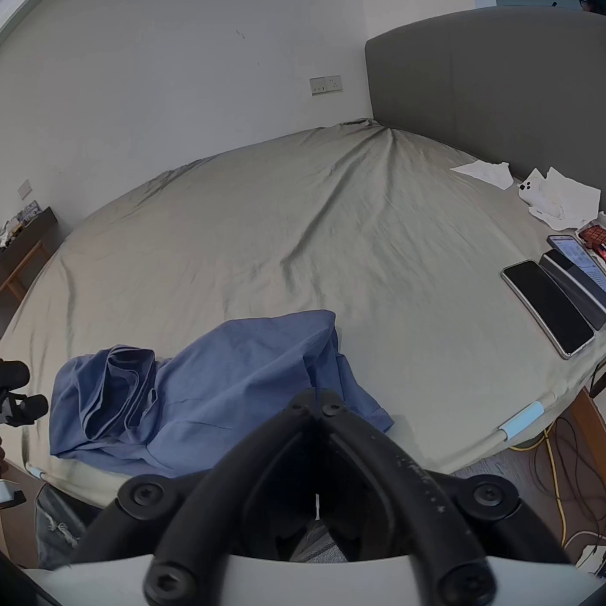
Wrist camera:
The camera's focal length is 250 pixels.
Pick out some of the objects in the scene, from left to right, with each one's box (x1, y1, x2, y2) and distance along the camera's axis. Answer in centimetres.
- white wall socket: [310, 75, 343, 95]; 107.1 cm
- white tissue paper: [451, 160, 514, 190]; 50.0 cm

